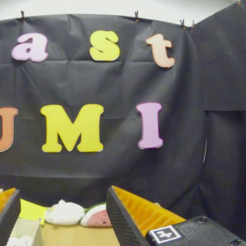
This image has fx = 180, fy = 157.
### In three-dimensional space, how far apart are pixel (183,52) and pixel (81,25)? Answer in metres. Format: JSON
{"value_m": 0.736}

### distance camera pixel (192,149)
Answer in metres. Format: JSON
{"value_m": 1.132}

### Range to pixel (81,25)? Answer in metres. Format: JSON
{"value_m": 0.959}

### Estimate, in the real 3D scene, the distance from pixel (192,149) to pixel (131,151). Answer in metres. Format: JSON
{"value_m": 0.443}

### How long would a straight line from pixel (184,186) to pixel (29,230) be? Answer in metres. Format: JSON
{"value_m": 1.025}

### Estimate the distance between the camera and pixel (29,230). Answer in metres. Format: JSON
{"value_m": 0.450}

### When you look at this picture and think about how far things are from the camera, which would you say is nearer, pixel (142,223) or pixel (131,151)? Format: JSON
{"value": "pixel (142,223)"}

